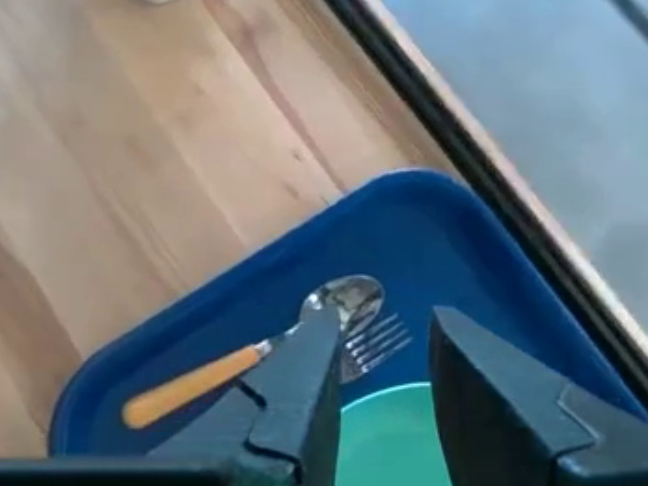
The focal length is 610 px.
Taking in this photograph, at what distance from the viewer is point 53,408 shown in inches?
15.71

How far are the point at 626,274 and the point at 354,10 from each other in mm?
1236

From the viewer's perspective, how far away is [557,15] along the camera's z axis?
171.2 centimetres

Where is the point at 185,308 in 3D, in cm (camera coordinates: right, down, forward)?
(-9.4, 4.4, 41.5)

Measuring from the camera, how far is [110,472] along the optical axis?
3.5cm

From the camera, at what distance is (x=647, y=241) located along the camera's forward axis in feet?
5.010

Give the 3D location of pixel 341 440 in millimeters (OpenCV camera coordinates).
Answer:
(12, 133, 411)

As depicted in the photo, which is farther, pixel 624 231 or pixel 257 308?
pixel 624 231

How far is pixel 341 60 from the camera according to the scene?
1.699ft

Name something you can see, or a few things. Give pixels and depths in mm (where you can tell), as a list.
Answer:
- fork [377,339]: 446 mm
- spoon [345,297]

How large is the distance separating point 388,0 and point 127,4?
1.264 metres

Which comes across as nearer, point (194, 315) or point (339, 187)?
point (194, 315)

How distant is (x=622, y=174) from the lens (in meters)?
1.579

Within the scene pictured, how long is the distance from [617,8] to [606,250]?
78.4 centimetres

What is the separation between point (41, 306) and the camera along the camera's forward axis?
0.418 metres

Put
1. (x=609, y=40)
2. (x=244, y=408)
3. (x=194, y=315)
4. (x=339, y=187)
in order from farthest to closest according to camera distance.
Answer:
1. (x=609, y=40)
2. (x=339, y=187)
3. (x=194, y=315)
4. (x=244, y=408)

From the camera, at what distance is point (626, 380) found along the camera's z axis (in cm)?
46.6

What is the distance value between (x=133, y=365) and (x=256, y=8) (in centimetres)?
31.4
